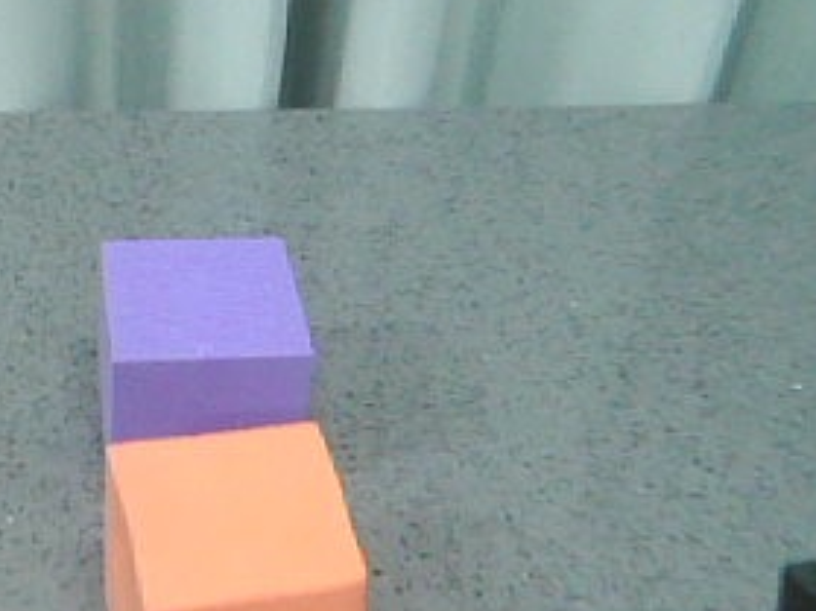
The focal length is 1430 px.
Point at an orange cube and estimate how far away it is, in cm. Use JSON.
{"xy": [235, 553], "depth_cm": 36.0}
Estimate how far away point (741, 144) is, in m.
0.652
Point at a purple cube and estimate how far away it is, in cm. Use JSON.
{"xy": [209, 349], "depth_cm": 42.3}
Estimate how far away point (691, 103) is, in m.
0.683
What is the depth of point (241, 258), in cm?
45.8
